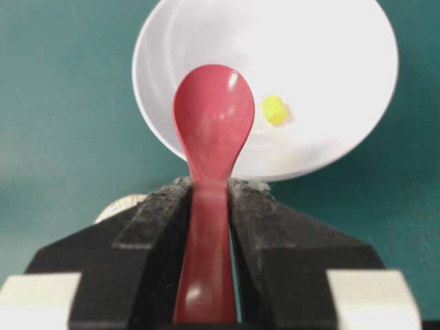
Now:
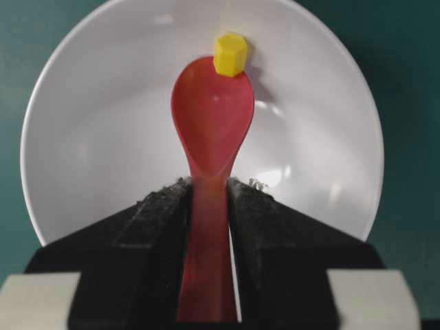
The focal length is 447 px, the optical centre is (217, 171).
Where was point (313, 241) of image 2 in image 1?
on the gripper
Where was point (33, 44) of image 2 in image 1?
[122, 37]
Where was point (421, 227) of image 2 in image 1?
[430, 141]
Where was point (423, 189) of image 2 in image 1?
[425, 114]
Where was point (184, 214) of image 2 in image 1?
on the gripper
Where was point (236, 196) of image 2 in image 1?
on the gripper
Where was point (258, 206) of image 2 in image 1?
on the gripper
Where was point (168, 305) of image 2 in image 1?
on the gripper
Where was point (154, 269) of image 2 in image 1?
on the gripper
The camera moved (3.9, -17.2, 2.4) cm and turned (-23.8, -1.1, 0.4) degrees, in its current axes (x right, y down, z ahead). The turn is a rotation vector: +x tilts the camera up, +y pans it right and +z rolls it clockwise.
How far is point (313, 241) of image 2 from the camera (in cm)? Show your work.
Same point in image 1: it moves with the camera, so can't triangulate
Depth by eye ≈ 8.8 cm
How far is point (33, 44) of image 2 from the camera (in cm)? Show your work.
Same point in image 1: (122, 37)
Lens distortion: small
Without the rotation = (122, 37) rotated by (23.8, 1.1, -0.4) degrees = (106, -208)
Shift in y = -208 - 44 = -252 px
Pixels from centre = -208 - 171 = -379 px
Depth = (focal length × move down - pixels from centre × move ahead) / shift = (447 × (-17.2) - (-379) × 2.4) / (-252) = (-7688.4 - (-909.6)) / (-252) = -6778.8 / (-252) = 26.9 cm
